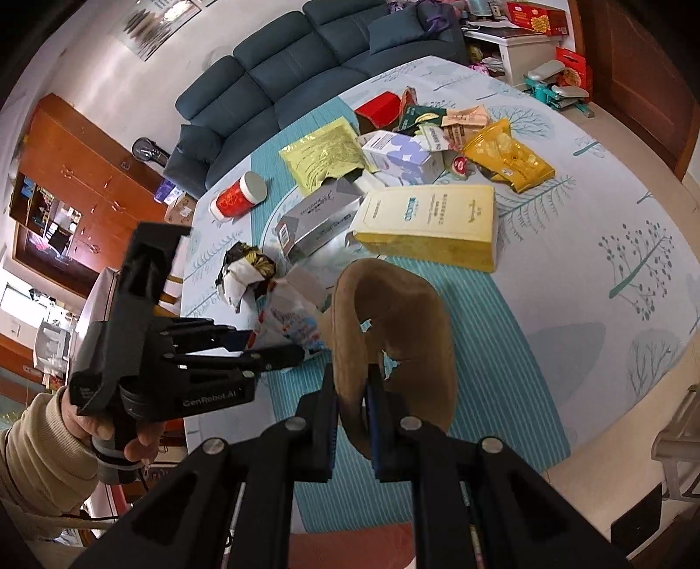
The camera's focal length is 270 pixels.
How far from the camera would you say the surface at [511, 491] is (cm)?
4.6 centimeters
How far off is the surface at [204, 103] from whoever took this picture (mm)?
1331 millimeters
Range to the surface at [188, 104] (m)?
1.287 meters
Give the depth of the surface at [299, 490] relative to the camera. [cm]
19.5 centimeters
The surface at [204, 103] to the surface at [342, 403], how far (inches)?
86.7 inches
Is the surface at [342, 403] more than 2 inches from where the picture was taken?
yes
